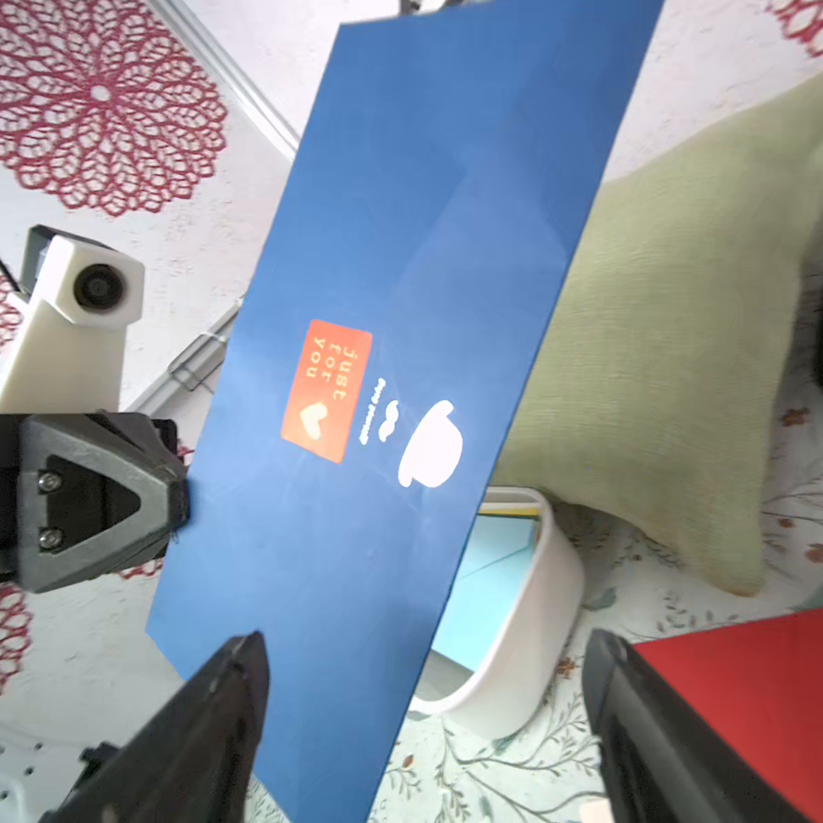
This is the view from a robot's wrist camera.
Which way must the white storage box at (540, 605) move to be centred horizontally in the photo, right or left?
Left

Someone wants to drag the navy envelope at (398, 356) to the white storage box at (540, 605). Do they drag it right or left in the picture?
Right

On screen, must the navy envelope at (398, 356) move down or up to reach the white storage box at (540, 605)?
Down

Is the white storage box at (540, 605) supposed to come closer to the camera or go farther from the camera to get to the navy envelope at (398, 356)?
Closer

